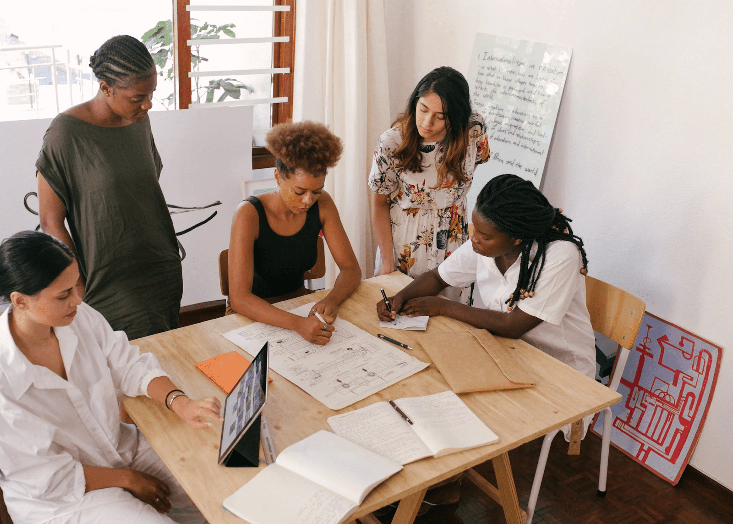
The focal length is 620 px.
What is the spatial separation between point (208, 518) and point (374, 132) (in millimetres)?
2710

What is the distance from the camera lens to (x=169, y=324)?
2285 millimetres

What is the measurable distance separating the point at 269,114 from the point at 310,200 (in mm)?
1690

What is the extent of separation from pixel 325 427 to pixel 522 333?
30.7 inches

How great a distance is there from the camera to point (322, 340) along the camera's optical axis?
1819 mm

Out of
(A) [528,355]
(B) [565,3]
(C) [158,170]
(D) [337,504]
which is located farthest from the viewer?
(B) [565,3]

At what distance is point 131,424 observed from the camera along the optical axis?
5.85 ft

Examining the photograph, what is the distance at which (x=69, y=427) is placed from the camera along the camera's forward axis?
4.92 ft

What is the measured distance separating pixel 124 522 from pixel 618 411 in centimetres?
210

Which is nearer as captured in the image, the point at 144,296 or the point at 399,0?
the point at 144,296

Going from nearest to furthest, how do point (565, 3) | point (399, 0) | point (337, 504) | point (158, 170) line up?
1. point (337, 504)
2. point (158, 170)
3. point (565, 3)
4. point (399, 0)

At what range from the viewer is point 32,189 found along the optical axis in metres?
2.65

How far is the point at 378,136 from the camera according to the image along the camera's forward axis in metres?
3.59

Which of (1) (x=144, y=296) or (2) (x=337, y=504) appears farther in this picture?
(1) (x=144, y=296)

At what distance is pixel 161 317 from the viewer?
7.26 feet

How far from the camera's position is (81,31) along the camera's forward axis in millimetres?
2943

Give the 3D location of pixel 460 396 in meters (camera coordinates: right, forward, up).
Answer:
(0.25, 1.63, -0.35)

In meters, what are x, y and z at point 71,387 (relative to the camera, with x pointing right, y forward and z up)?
(-0.70, 1.48, -0.30)

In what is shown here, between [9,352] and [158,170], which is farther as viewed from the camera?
[158,170]

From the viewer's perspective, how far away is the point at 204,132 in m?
3.09

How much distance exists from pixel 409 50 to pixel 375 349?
2.40 m

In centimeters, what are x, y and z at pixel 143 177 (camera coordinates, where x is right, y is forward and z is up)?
(-75, 210, 28)

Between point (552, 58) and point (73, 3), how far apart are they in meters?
2.22
